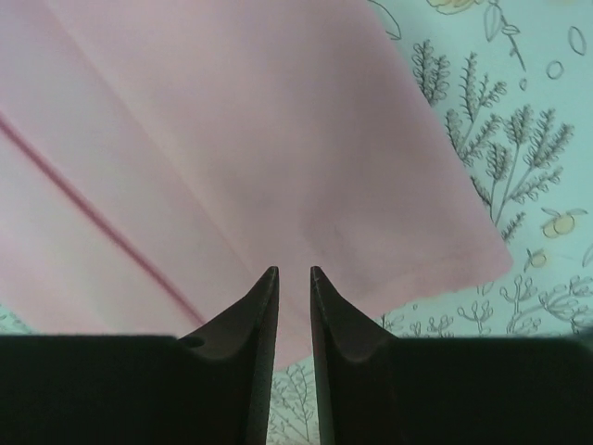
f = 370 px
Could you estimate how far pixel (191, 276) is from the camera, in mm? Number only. 199
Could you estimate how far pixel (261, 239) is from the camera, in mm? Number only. 185
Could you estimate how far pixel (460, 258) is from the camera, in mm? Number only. 179
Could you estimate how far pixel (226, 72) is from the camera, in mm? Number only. 153
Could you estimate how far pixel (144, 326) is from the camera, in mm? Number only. 218
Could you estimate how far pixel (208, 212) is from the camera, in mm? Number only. 182
